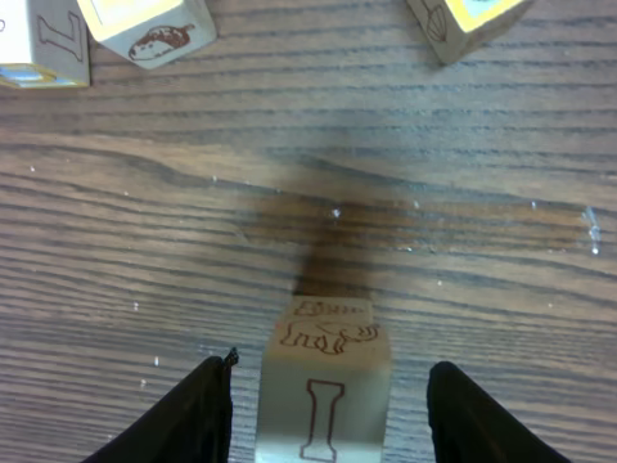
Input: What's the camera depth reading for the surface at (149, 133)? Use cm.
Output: 15.9cm.
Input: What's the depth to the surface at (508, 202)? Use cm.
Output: 14.4cm.
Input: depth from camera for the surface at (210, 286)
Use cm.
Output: 16.2cm.
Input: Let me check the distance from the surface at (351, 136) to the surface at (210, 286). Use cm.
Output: 7.7cm.
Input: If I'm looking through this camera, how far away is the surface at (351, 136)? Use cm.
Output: 15.0cm.
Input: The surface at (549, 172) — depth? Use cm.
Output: 14.2cm.
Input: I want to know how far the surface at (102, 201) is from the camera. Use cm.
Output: 16.4cm.
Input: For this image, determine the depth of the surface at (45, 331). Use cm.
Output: 17.2cm.
